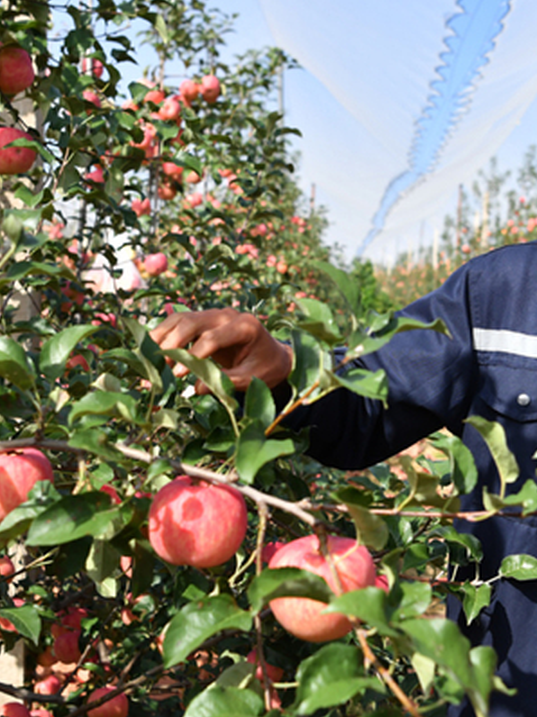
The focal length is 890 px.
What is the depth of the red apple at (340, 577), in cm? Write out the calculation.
Endpoints: (315, 534), (315, 642)
Physical span: about 9.6 cm
Span in the image = 642 - 534 = 108 px
Distance from the camera = focal length * physical span / span in the image = 890 * 9.6 / 108 = 79.1 cm
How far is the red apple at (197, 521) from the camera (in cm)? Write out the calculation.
Endpoints: (148, 521), (247, 521)
Physical span: about 8.9 cm
Span in the image = 247 - 148 = 99 px
Distance from the camera = focal length * physical span / span in the image = 890 * 8.9 / 99 = 80.0 cm
